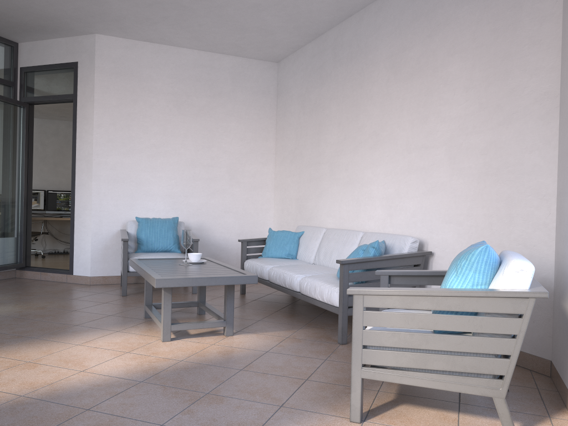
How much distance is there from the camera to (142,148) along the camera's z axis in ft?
19.4

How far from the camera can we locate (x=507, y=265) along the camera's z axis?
2076mm

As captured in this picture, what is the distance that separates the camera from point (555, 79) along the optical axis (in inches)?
114

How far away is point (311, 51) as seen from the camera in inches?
225

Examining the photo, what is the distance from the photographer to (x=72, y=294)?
16.7 feet

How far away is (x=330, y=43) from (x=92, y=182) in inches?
123

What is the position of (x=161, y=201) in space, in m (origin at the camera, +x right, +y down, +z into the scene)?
(-1.50, -0.14, 6.01)

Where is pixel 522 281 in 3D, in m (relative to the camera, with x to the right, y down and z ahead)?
(0.98, 0.28, 2.02)

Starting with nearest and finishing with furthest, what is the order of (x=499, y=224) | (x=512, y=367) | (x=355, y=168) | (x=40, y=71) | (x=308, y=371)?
1. (x=512, y=367)
2. (x=308, y=371)
3. (x=499, y=224)
4. (x=355, y=168)
5. (x=40, y=71)

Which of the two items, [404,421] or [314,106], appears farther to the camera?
[314,106]

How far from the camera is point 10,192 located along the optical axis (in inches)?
229

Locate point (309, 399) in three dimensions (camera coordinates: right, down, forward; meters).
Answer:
(0.13, 0.93, 2.46)

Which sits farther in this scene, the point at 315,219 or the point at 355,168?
the point at 315,219

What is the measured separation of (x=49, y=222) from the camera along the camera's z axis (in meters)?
9.88

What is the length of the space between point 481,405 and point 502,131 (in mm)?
1749

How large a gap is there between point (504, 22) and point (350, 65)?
1.89 m

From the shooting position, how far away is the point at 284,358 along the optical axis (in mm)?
3111

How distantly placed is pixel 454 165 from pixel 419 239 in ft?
2.23

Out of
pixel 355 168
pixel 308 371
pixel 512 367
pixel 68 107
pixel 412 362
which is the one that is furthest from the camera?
pixel 68 107

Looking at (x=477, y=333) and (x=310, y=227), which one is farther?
(x=310, y=227)

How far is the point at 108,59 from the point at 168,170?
1444mm

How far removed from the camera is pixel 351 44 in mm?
4941

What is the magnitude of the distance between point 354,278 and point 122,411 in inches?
71.3
